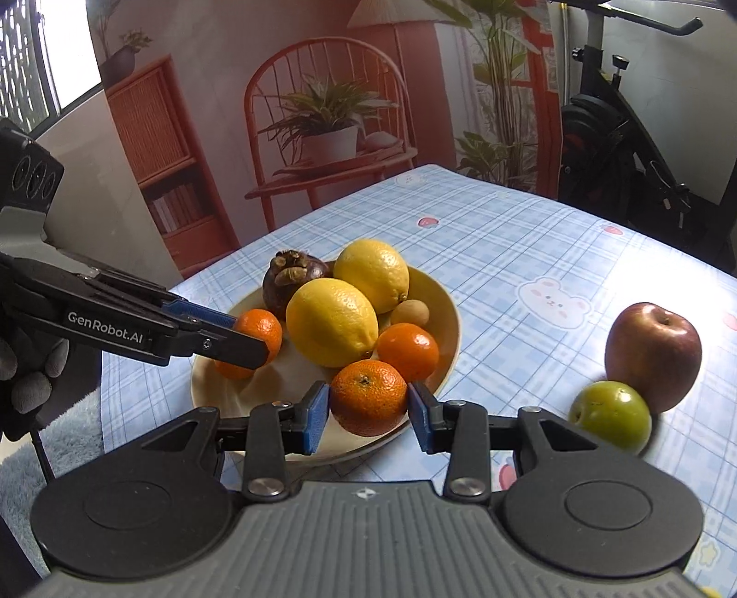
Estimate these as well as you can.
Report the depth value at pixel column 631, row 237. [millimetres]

295mm

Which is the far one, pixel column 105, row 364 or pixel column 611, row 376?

pixel column 105, row 364

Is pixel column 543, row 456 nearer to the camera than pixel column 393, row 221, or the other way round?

pixel column 543, row 456

